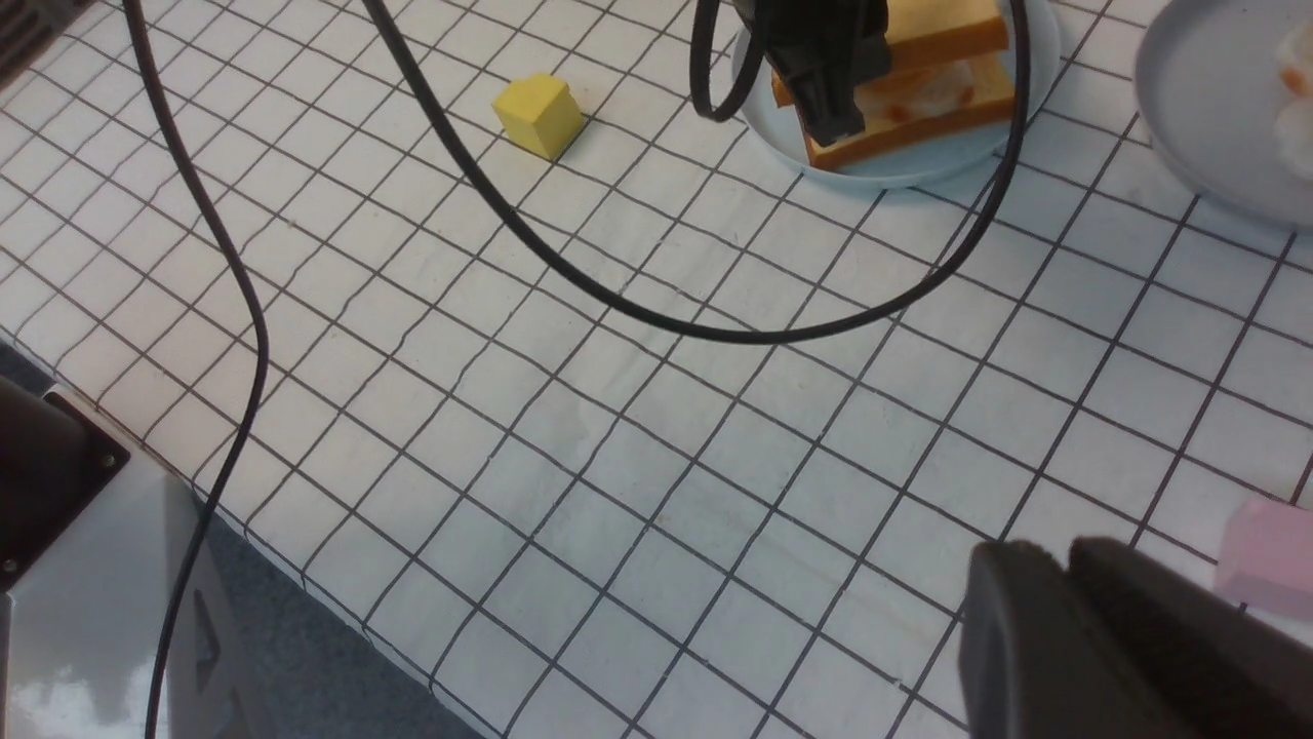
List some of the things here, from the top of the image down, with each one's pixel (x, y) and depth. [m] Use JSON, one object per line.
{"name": "white food piece", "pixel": [950, 90], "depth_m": 0.516}
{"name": "gray plate", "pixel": [1209, 92], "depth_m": 0.510}
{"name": "bread slice", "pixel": [991, 99], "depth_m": 0.512}
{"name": "yellow cube", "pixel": [538, 113], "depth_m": 0.560}
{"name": "light blue plate", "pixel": [924, 162], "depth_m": 0.525}
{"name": "pink block", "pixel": [1266, 558], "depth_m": 0.368}

